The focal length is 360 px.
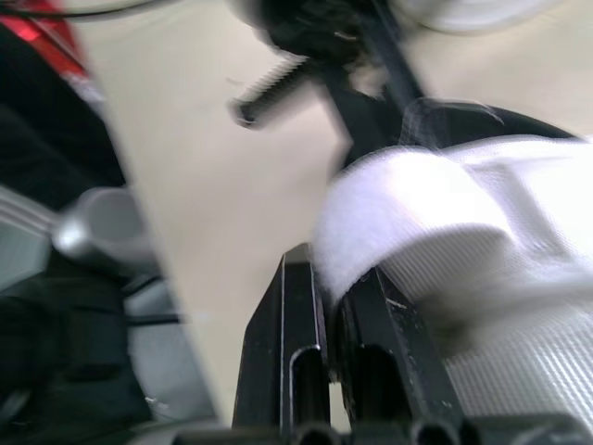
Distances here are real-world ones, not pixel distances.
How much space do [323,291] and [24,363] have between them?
0.875 ft

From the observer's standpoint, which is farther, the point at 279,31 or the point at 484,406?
the point at 279,31

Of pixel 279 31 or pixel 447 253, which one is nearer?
pixel 447 253

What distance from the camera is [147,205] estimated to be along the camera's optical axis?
0.652 feet

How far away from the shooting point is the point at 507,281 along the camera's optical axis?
72mm

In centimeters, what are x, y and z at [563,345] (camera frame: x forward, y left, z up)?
(6.7, -5.0, -2.3)

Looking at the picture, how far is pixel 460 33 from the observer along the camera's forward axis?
17.6 cm

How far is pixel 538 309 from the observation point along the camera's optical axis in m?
0.07

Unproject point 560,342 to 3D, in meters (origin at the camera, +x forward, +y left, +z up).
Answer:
(0.067, -0.050, -0.022)

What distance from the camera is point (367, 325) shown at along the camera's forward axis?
6.3cm

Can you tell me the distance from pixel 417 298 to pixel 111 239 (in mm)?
330

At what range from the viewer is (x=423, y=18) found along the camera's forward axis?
17.6 cm

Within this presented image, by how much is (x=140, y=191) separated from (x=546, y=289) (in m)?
0.19

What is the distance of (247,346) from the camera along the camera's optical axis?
0.06 meters

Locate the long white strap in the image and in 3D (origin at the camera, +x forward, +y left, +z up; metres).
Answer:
(417,212), at (0.067, -0.022, 0.002)

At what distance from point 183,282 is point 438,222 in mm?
141

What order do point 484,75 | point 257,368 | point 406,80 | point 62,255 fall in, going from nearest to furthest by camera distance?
1. point 257,368
2. point 406,80
3. point 484,75
4. point 62,255

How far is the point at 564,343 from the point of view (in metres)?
0.07
